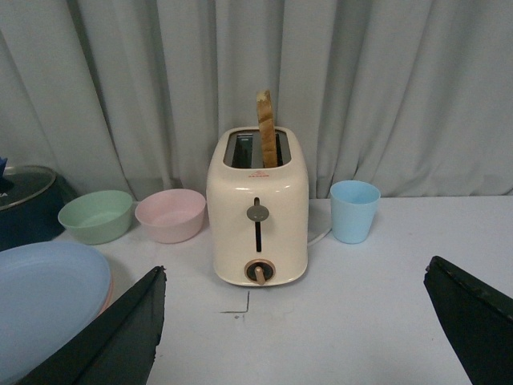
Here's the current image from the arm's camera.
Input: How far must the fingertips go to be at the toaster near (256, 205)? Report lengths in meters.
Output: Straight-line range from the fingertips to the toaster near (256, 205): 0.251 m.
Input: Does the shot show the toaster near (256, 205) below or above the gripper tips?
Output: In the shot, the toaster near (256, 205) is above the gripper tips.
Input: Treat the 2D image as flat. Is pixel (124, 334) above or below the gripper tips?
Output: In the 2D image, pixel (124, 334) is below the gripper tips.
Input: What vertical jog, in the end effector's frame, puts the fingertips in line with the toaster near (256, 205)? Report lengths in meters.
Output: The up/down offset of the toaster near (256, 205) from the tool axis, in the gripper frame, is 0.115 m down.
